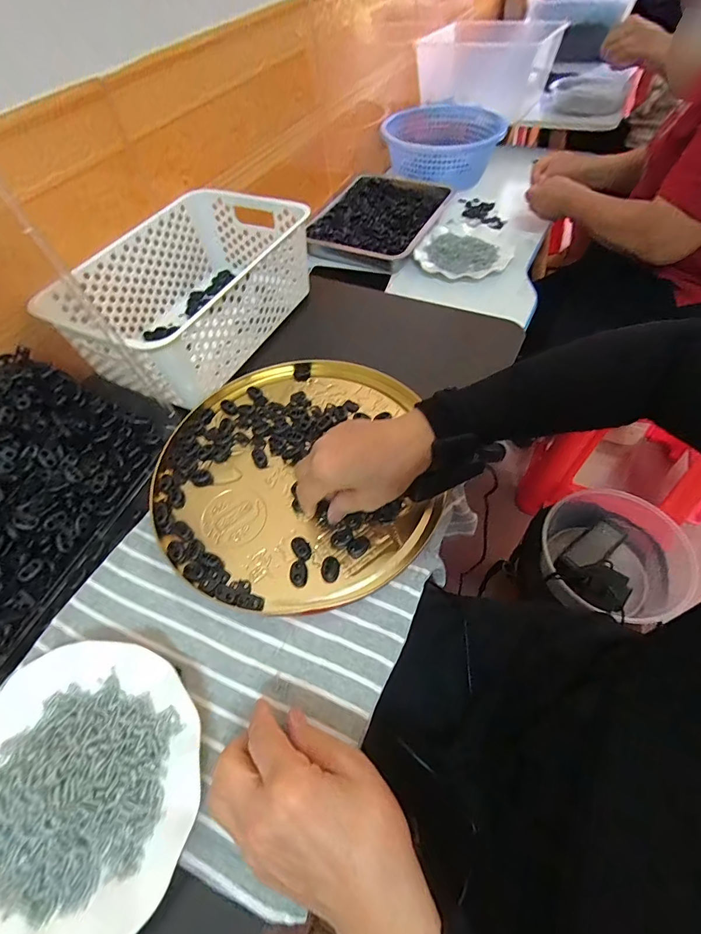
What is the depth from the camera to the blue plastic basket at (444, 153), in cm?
99.8
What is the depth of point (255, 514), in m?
0.43
